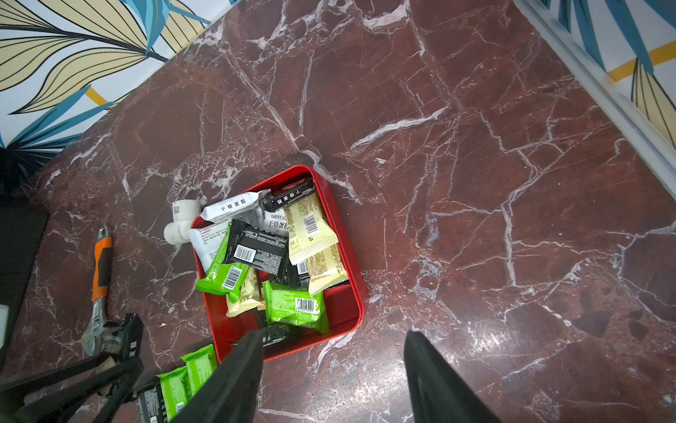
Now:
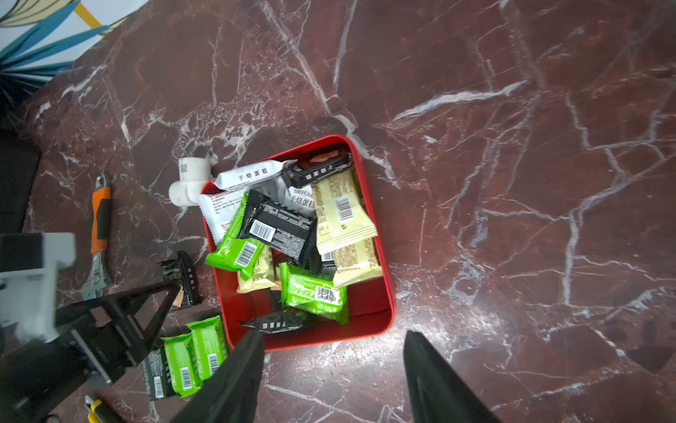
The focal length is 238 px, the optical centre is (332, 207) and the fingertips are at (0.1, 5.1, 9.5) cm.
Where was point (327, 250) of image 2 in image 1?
[299, 260]
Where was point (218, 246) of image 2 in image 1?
[206, 273]
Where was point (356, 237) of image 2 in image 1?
[322, 245]
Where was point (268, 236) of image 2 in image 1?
[250, 258]
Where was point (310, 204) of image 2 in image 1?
[285, 226]
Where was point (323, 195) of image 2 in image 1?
[293, 216]
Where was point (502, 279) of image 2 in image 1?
[457, 270]
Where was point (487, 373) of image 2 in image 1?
[459, 362]
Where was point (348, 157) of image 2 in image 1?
[312, 181]
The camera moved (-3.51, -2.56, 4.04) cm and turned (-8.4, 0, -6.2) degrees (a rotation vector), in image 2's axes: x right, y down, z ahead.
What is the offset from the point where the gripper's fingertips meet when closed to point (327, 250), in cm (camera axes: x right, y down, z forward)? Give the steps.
In image 1: (299, 260)
Lens distortion: small
Corrected for the turn = (299, 260) rotated by (8.4, 0, 6.2) degrees = (296, 221)
Parallax in x = 296 - 327 = -31 px
Pixels from centre = 296 - 332 = -36 px
Depth = (focal length * move right - pixels from centre * move ahead) / parallax = (238 * (-3.51) - (-36) * 4.04) / (-31) = (-835.38 - (-145.44)) / (-31) = -689.94 / (-31) = 22.3 cm
Right of the camera ≈ -0.4 cm
Down from the camera ≈ 3.7 cm
Offset = (right, down, depth) - fingertips = (-0.4, 3.7, 22.3) - (0.1, 5.1, 9.5) = (-0.5, -1.4, 12.8) cm
Would closing now pinch that exact spot? no
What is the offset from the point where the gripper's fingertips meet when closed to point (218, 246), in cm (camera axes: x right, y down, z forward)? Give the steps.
In image 1: (206, 273)
Lens distortion: small, but non-square pixels can throw off triangulation
Depth ≈ 26.7 cm
Right of the camera ≈ -12.8 cm
Down from the camera ≈ 4.1 cm
Offset = (right, down, depth) - fingertips = (-12.8, 4.1, 26.7) - (0.1, 5.1, 9.5) = (-12.9, -1.0, 17.2) cm
Would closing now pinch that exact spot? no
